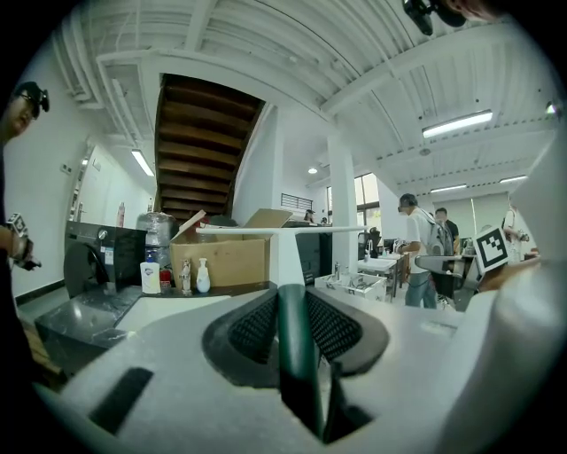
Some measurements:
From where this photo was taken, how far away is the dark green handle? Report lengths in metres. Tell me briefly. That's 0.07 m.
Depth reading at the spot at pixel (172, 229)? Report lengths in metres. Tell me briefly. I'd estimate 1.42 m.
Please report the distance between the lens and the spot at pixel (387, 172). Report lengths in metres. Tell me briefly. That's 2.96 m.
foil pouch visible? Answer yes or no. No.
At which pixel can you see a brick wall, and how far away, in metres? This image doesn't seem to have a brick wall in it.
